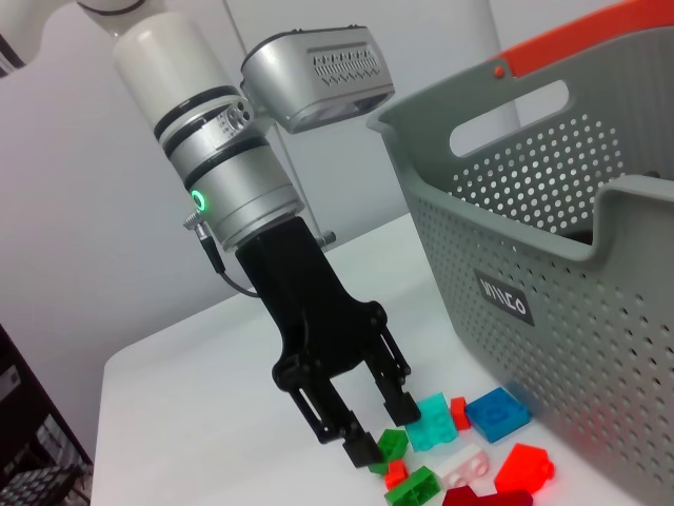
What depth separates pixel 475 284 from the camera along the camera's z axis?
398 millimetres

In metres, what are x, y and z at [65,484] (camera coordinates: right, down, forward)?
(-0.410, 0.337, 0.952)

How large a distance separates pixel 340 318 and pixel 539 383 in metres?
0.124

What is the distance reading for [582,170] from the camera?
554 mm

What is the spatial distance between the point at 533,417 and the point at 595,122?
0.267 m

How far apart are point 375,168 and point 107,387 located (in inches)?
16.70

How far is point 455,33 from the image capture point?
0.816 metres

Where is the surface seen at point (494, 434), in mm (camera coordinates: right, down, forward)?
(96, 113, 407)

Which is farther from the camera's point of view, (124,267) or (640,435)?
(124,267)

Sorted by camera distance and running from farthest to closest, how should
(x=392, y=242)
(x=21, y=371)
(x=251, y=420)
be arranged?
(x=21, y=371) → (x=392, y=242) → (x=251, y=420)

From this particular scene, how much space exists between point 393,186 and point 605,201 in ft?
2.113

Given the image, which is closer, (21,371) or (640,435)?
(640,435)

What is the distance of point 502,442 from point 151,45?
0.329 m

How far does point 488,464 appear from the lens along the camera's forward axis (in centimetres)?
39.8

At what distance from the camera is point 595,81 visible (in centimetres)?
53.2

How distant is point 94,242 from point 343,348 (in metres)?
0.512

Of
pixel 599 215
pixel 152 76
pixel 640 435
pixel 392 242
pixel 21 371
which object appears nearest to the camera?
pixel 599 215

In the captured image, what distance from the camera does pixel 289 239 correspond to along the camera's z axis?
1.291 ft

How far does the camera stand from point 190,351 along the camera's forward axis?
2.338 ft

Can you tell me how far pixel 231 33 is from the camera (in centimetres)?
75.3

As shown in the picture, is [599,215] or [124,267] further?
[124,267]

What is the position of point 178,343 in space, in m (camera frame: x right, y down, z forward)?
(-0.192, 0.101, 0.746)

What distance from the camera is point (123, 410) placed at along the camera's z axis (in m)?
0.647
